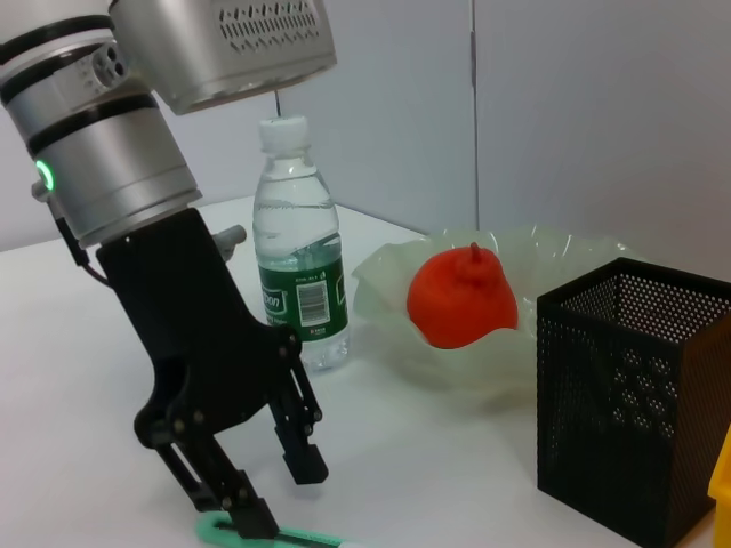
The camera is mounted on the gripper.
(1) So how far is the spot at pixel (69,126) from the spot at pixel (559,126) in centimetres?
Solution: 41.0
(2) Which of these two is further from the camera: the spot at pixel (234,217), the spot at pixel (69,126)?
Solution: spot at pixel (234,217)
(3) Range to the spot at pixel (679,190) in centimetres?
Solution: 50.0
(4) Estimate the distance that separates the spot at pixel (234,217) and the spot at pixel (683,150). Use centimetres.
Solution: 57.5
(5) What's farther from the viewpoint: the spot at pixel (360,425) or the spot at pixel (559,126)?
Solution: spot at pixel (559,126)
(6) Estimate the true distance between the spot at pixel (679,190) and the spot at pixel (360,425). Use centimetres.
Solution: 28.3
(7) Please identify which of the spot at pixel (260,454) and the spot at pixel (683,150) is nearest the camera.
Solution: spot at pixel (260,454)
